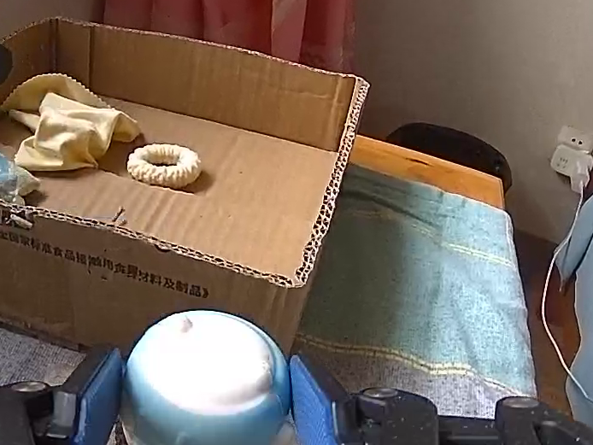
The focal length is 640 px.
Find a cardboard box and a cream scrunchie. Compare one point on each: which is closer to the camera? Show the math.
Cardboard box: at (107, 254), depth ≈ 26.2 cm
Cream scrunchie: at (164, 166), depth ≈ 41.8 cm
Depths: 26.2 < 41.8
Closer: cardboard box
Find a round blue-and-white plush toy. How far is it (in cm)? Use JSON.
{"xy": [207, 382], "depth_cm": 12.8}
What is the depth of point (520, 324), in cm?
35.8
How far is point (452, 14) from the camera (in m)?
1.14
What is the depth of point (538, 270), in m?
1.24
